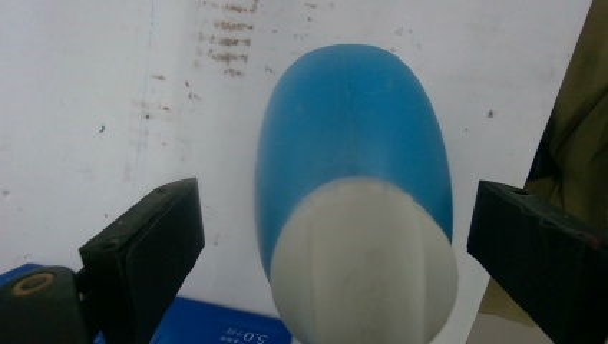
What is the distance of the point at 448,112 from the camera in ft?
0.742

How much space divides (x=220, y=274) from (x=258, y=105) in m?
0.145

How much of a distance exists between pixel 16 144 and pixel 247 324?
0.244 meters

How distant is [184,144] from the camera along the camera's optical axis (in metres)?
0.246

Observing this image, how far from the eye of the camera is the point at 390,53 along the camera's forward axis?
8.65 inches

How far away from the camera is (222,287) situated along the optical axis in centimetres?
26.5

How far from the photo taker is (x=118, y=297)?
6.2 cm

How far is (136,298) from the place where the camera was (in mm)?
65

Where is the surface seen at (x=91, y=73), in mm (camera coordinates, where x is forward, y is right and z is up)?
(242, -167, 77)

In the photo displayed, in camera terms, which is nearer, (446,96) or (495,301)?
(446,96)

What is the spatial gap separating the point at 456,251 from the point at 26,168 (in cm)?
36.1

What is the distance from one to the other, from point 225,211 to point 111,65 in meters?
0.144

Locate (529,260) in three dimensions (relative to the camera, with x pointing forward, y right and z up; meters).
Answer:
(0.075, 0.055, -0.021)

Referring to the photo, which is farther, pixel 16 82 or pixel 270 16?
pixel 16 82

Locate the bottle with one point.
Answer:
(354, 154)

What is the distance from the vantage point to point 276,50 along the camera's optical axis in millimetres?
228

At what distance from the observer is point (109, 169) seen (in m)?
0.255

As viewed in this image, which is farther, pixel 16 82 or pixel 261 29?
pixel 16 82
